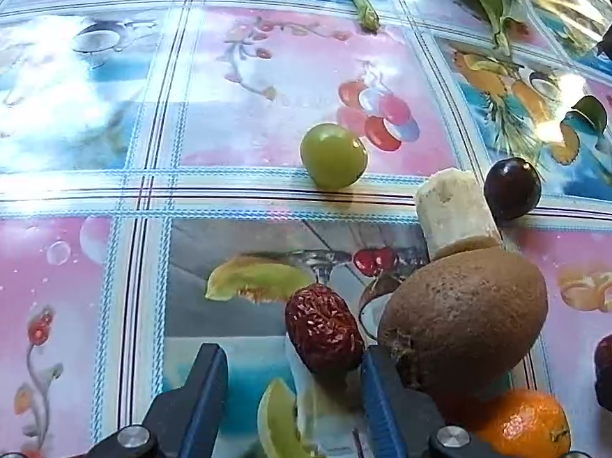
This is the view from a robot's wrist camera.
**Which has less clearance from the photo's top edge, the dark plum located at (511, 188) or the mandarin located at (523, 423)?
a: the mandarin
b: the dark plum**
b

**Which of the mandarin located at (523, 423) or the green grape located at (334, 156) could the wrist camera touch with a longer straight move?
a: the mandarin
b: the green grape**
b

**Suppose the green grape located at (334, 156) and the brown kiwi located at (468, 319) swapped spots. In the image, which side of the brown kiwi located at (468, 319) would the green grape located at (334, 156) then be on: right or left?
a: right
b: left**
a

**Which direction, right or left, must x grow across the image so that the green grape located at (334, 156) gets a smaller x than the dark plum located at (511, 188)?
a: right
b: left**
a

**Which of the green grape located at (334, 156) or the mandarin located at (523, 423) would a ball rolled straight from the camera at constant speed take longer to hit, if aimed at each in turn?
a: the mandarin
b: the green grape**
b

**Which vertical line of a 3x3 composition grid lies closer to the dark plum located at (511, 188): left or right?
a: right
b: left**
a

